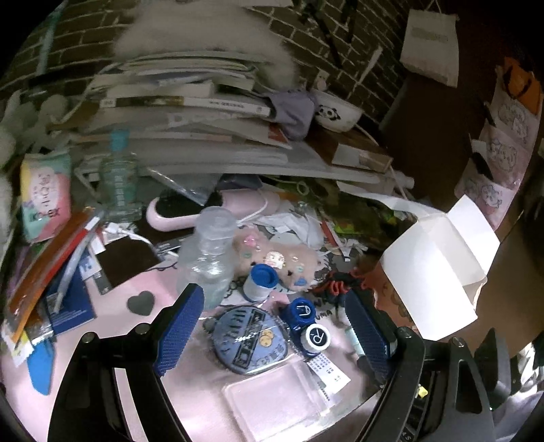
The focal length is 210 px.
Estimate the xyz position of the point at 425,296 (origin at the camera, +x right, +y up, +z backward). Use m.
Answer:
(0.168, -0.070, -0.175)

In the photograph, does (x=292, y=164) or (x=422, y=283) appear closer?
(x=422, y=283)

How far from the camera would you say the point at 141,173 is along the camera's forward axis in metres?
0.210

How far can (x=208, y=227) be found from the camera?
0.128 m

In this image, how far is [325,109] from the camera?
31.7cm

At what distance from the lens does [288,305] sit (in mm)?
205

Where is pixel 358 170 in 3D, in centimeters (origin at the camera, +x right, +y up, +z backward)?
(17.1, 12.2, -37.5)

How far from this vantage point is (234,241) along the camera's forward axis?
0.221 metres

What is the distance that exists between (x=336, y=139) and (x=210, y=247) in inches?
11.71

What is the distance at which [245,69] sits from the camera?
0.724 ft

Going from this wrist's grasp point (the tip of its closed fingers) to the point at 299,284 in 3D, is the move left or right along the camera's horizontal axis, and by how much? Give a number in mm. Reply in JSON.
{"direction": "right", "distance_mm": 33}

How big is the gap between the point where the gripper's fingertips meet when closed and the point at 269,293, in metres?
0.079

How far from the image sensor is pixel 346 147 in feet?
1.080

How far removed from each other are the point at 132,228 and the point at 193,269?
132 mm

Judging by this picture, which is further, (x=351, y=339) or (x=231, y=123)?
(x=231, y=123)

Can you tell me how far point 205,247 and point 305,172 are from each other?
223 mm

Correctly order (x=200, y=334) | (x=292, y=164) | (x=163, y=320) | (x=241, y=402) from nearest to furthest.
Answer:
(x=163, y=320)
(x=241, y=402)
(x=200, y=334)
(x=292, y=164)

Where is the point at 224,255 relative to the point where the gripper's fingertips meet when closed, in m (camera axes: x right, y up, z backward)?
(-0.035, 0.018, -0.022)

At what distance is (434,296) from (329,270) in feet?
0.523

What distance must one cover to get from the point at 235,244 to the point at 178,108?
201 millimetres

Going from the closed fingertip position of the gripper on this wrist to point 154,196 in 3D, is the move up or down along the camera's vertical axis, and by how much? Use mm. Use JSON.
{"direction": "up", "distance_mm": 78}

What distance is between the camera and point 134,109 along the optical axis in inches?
8.07

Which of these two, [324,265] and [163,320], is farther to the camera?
[324,265]

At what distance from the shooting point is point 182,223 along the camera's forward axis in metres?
0.228

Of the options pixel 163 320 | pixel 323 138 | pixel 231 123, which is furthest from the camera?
pixel 323 138

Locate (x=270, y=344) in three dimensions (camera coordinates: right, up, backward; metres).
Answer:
(-0.001, -0.101, -0.170)

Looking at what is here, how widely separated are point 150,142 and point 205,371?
261mm
